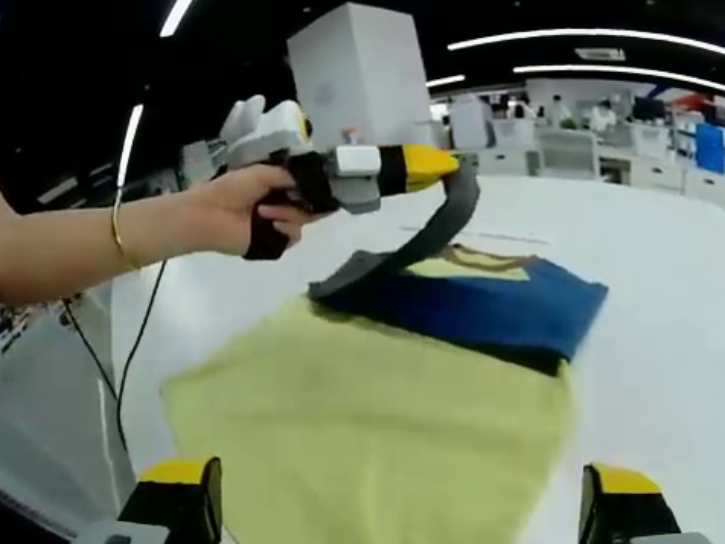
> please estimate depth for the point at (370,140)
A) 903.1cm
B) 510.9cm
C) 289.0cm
C
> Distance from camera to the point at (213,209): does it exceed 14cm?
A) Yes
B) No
A
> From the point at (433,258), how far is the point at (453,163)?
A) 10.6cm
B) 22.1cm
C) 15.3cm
B
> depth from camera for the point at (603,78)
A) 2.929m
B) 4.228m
B
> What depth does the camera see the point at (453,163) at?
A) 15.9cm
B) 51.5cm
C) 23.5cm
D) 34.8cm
C
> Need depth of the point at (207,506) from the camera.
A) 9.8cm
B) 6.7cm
B
